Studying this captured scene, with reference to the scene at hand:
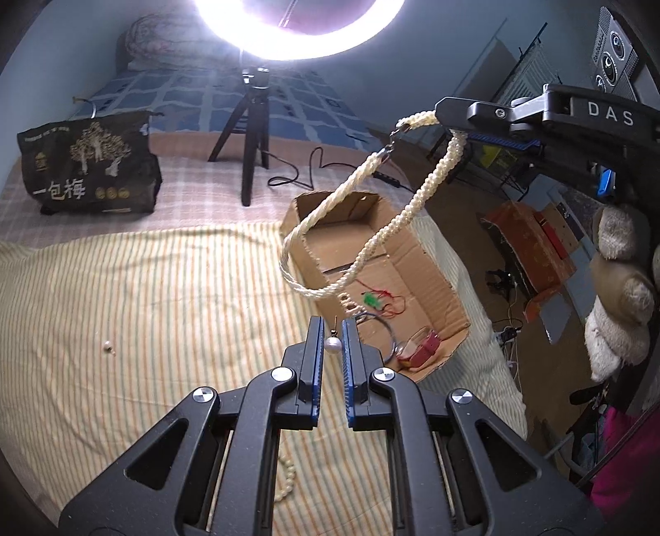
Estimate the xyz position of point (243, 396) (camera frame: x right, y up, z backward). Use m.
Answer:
(-0.028, -0.044, -0.070)

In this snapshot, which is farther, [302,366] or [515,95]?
[515,95]

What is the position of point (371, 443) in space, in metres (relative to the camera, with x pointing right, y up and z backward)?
(0.046, -0.206, -0.229)

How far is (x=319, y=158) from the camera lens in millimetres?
525

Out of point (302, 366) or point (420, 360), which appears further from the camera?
point (420, 360)

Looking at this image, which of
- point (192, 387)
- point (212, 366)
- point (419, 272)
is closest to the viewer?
point (192, 387)

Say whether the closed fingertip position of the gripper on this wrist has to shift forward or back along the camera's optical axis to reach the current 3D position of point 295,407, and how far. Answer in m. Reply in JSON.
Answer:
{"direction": "back", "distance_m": 0.064}

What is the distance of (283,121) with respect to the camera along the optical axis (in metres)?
0.620

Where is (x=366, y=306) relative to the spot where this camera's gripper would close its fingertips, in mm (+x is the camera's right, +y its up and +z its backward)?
(48, -28, -205)

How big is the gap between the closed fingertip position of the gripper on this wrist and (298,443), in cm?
17.1

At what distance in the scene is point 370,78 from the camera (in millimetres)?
1437

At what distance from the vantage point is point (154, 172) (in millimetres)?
270

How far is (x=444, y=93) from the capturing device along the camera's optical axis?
5.284 ft

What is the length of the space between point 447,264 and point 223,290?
1.347 ft

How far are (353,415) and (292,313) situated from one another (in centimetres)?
23.3

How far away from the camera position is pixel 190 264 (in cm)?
27.2

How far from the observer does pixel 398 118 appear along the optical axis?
70.56 inches

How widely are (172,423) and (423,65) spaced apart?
83.65 inches

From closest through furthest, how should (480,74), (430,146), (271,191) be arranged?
(271,191) → (480,74) → (430,146)

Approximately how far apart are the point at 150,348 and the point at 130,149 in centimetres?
22.5

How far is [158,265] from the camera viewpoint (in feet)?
0.824

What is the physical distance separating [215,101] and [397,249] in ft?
2.094

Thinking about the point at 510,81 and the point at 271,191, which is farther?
the point at 510,81

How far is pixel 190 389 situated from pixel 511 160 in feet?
8.619

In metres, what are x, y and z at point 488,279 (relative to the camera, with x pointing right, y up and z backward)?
(0.864, -0.105, -1.203)

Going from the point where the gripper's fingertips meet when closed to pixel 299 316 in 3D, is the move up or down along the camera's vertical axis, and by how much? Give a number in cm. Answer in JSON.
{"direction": "down", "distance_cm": 3.1}

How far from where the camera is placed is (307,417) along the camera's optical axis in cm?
6.4
